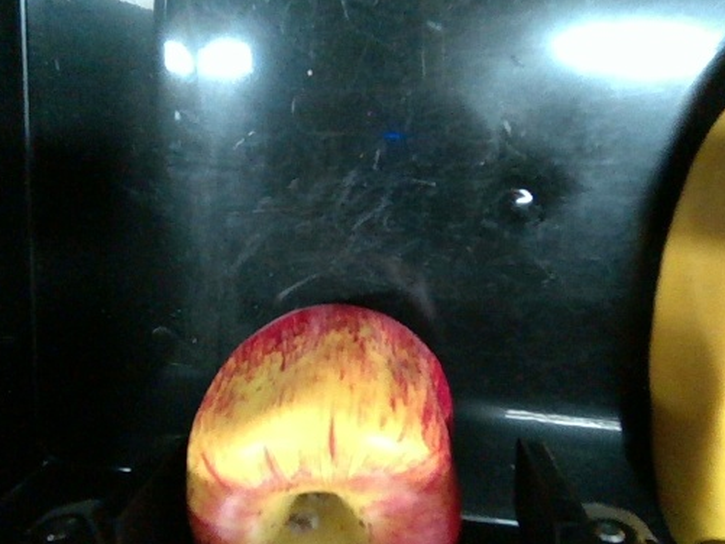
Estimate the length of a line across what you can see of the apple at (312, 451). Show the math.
True span ≈ 5.8 cm
Opposite edges: (187, 451), (450, 451)
Span in pixels = 450 - 187 = 263 px
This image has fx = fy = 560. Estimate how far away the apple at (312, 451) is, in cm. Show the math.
Distance from the camera = focal length · true span / span in pixels = 560 · 5.8 / 263 = 12.3 cm
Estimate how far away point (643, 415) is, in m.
0.179
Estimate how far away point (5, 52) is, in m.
0.155
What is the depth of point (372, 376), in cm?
12.5
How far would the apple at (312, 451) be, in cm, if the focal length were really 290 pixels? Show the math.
Distance from the camera = focal length · true span / span in pixels = 290 · 5.8 / 263 = 6.4 cm
